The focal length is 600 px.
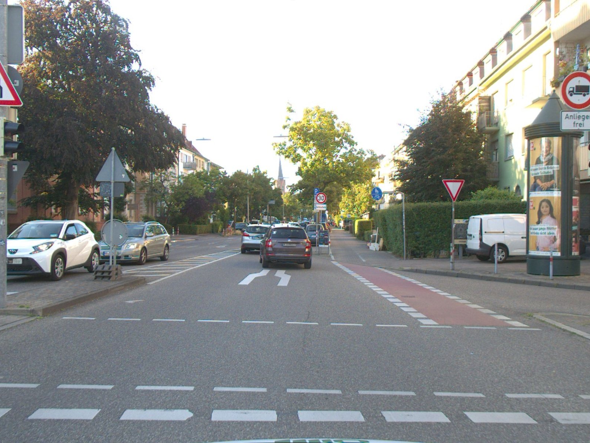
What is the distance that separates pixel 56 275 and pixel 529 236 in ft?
45.9

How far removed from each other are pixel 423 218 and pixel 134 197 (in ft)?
161

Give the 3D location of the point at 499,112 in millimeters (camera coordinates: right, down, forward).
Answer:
(12700, -6466, 37099)

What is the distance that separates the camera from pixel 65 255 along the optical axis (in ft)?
50.6

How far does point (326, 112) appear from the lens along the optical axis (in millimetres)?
48607

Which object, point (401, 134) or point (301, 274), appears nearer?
point (301, 274)

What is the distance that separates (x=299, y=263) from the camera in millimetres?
20108

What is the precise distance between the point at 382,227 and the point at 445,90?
1050cm

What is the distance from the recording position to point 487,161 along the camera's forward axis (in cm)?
3602

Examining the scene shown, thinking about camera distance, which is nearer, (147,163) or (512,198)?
(512,198)

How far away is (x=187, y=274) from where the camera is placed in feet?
58.6

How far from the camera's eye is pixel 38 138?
3757 centimetres

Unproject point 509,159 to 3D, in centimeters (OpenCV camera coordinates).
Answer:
(1254, -346, 3495)

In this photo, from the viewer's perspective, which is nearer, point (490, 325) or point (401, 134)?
point (490, 325)

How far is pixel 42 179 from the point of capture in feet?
127

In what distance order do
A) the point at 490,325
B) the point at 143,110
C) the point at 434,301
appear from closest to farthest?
the point at 490,325, the point at 434,301, the point at 143,110

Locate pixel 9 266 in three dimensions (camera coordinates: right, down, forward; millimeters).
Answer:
(-6939, 1044, 14406)

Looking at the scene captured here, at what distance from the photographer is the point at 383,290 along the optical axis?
1468cm

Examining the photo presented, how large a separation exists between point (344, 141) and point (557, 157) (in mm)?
28063

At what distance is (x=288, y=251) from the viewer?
19.9 meters

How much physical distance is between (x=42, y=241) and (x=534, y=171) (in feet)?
47.2

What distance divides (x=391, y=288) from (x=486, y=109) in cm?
2754

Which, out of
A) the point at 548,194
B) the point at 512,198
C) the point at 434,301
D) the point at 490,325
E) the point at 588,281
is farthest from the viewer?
the point at 512,198
